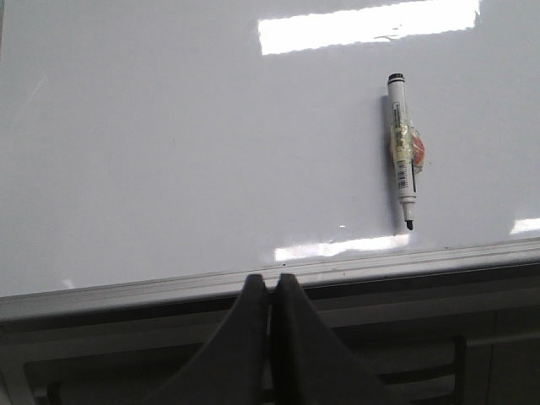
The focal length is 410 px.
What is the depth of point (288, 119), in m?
0.37
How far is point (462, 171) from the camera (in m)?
0.37
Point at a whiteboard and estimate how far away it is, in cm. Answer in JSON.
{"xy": [175, 147], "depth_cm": 36.2}
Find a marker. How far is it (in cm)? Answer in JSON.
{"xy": [402, 145], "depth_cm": 34.5}
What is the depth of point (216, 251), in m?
0.34
